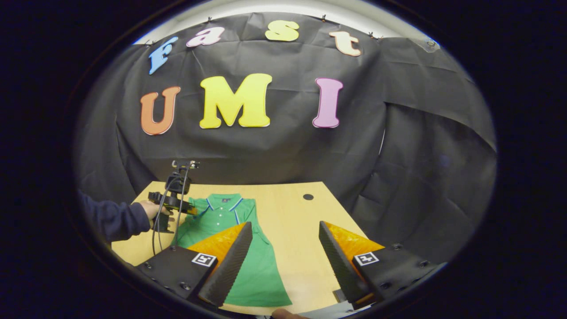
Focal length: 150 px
Operator: How distant is the shirt at pixel (248, 261) from the wooden table at pixel (305, 230) (inches)? Answer in JSON.
Robot: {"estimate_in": 10}
Operator: depth from camera for the shirt at pixel (248, 261)
Answer in inches. Answer in JSON.
Robot: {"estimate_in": 12}
Operator: Say the depth of the wooden table at pixel (305, 230). Answer in inches. Answer in JSON.
Robot: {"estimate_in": 18}
Operator: Does pixel (253, 243) sit beyond the 30 inches mark from the camera? Answer in JSON.
Robot: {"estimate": false}
Operator: How much distance separates the camera from pixel (248, 257) (inches)? Answer in JSON.
Robot: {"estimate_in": 13}
Operator: depth from camera for pixel (312, 217)
Answer in inches. Answer in JSON.
Robot: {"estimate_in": 21}
Operator: Which one is more distant from the lens: pixel (398, 178) or pixel (328, 228)? Answer in JSON.
Robot: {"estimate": "pixel (398, 178)"}
